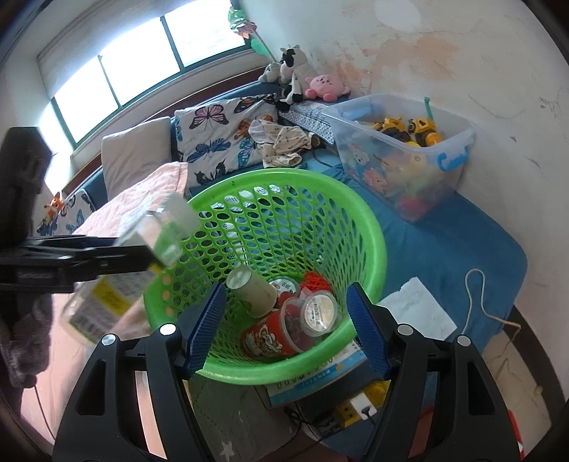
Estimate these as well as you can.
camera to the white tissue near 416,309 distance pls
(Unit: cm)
approx. 38.7 centimetres
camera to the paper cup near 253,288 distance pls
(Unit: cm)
approx. 35.9 centimetres
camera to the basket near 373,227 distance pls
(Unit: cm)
approx. 20.7 centimetres
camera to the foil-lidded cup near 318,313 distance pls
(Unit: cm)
approx. 30.3 centimetres
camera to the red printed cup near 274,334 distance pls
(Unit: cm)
approx. 27.8 centimetres
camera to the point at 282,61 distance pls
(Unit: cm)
approx. 106.0 centimetres
